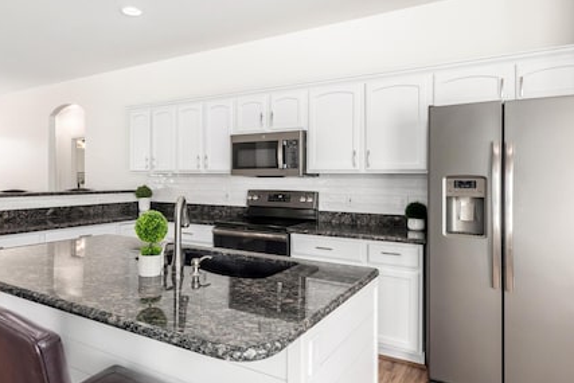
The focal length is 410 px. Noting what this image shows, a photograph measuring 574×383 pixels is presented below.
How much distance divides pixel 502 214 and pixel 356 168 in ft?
3.83

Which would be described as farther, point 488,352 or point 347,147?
point 347,147

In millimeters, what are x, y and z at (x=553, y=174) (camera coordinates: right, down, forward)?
(1438, -101, 2438)

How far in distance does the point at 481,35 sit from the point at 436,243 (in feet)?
5.58

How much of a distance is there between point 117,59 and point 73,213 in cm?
192

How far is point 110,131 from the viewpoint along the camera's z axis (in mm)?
5314

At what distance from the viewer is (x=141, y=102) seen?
197 inches

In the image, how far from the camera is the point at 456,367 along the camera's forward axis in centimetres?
272

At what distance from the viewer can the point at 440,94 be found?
3109 mm

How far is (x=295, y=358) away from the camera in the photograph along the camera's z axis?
120 cm

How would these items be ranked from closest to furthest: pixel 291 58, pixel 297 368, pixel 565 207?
pixel 297 368 < pixel 565 207 < pixel 291 58

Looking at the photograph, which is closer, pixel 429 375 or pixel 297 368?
pixel 297 368

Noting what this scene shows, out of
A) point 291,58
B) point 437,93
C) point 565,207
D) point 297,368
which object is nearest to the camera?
point 297,368

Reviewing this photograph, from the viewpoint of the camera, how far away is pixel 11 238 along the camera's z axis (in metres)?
3.14

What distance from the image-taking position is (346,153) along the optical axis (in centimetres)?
348

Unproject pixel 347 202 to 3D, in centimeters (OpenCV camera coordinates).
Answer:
(52, 9, 381)

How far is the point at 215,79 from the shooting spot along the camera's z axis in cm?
448

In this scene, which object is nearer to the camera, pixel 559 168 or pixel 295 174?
pixel 559 168

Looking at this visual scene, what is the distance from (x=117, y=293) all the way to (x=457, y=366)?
2.21 m

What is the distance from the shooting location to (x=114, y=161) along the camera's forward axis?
5.30m

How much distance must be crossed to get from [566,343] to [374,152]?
1667 mm

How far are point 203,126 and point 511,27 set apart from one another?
2739 mm

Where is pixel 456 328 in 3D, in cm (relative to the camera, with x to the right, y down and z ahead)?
(102, 83, 270)
